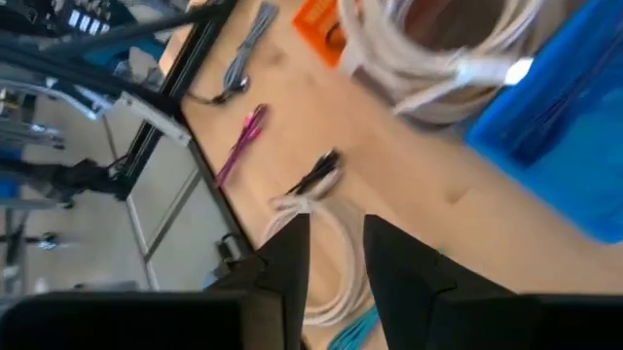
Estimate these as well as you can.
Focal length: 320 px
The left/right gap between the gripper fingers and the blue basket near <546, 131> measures 18.3cm right.
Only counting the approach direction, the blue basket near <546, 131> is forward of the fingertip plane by 15.8cm.
